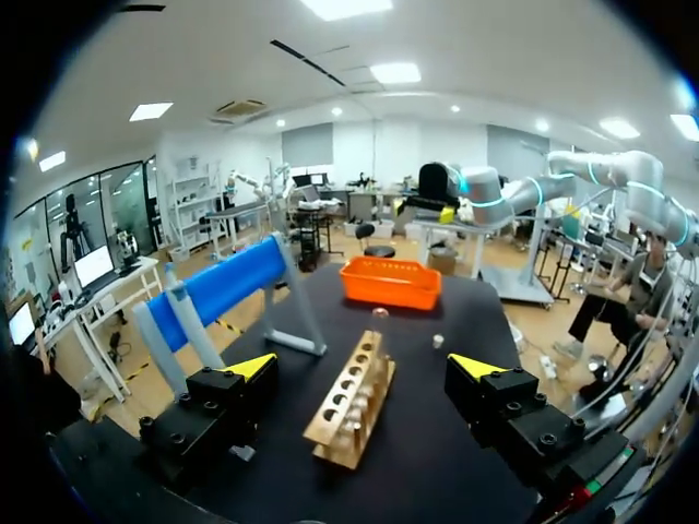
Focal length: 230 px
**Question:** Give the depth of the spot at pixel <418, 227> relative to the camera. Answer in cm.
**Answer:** Roughly 362.2 cm from the viewpoint.

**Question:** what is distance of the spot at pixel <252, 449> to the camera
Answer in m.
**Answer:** Close to 0.261 m.

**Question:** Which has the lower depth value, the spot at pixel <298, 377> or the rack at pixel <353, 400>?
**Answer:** The rack at pixel <353, 400>.

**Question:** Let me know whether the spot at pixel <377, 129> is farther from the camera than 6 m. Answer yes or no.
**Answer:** no

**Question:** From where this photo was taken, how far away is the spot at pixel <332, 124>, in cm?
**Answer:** Roughly 496.6 cm.

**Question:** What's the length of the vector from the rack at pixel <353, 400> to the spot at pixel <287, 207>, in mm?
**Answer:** Around 3072 mm, point to point.

